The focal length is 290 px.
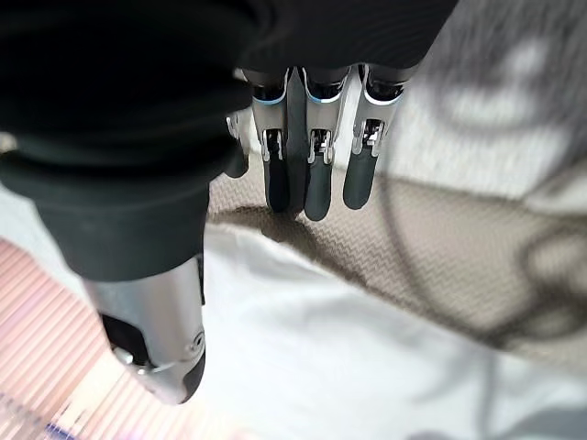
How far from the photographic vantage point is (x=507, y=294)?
0.550ft

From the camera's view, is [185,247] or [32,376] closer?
[185,247]

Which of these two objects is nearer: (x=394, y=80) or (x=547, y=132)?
(x=394, y=80)

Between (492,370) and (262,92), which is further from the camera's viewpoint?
(492,370)

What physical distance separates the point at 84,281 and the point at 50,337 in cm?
103.7

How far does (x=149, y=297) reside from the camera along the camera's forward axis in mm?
71

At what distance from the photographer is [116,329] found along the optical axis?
0.076 metres

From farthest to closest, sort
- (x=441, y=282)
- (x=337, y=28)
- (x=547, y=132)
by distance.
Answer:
(x=441, y=282), (x=547, y=132), (x=337, y=28)

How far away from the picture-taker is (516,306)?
0.168 meters

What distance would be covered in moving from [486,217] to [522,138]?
4.3 cm

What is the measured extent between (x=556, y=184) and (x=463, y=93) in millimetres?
64

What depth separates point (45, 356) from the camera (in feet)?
2.679

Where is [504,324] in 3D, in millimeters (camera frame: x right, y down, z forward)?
(134, 55, 173)

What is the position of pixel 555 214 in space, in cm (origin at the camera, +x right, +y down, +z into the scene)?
(14.0, -1.0, 14.7)

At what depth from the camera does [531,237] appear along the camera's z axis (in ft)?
0.509

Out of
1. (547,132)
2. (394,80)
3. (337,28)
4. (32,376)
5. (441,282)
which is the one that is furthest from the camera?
(32,376)

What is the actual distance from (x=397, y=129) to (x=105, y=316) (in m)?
0.148

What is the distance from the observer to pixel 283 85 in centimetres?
11.0

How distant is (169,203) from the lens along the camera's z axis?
61mm

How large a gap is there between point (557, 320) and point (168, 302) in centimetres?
20.9

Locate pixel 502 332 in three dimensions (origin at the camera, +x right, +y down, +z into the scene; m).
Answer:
(0.134, 0.060, 0.175)

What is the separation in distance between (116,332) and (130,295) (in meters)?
0.015

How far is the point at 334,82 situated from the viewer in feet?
0.344
